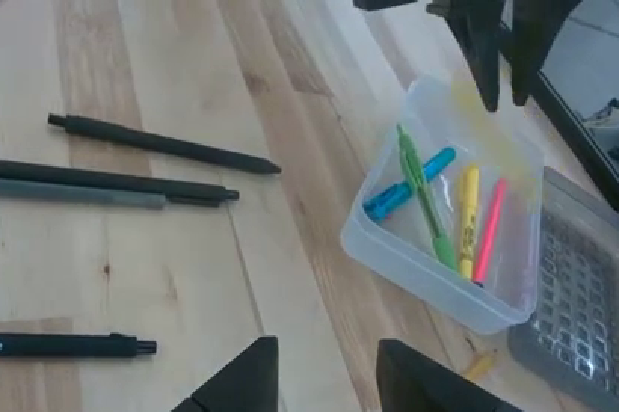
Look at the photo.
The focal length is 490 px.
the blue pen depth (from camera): 0.348 meters
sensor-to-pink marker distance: 0.436 meters
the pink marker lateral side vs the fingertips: right
